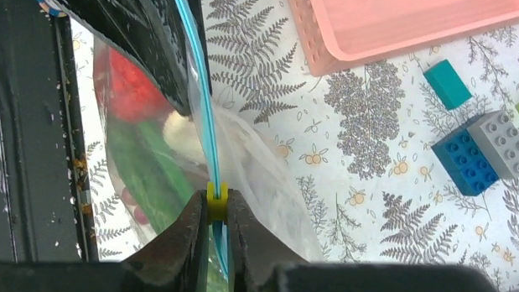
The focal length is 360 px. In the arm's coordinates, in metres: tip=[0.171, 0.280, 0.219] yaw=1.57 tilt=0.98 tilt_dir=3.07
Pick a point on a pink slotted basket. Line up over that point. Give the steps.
Pink slotted basket: at (385, 1)
Where the gripper would land: (200, 192)
Gap right in the picture ≈ 0.205 m
Gap up in the picture ≈ 0.207 m
Picture right, in the arm's axes = (cos(yaw), sin(yaw)) = (cos(1.57), sin(1.57)) = (0.001, 1.000)
Picture up, in the arm's axes = (-sin(yaw), cos(yaw)) = (-1.000, 0.001)
Move = gap right * picture right + gap up * picture up = 0.205 * (0.001, 1.000) + 0.207 * (-1.000, 0.001) = (-0.207, 0.205) m
New position = tip + move = (0.171, 0.280) + (-0.207, 0.205) = (-0.036, 0.485) m
Length of the move = sqrt((-0.207)^2 + 0.205^2) = 0.291 m
Lined up already (within 0.02 m)? 0.291 >= 0.02, so no
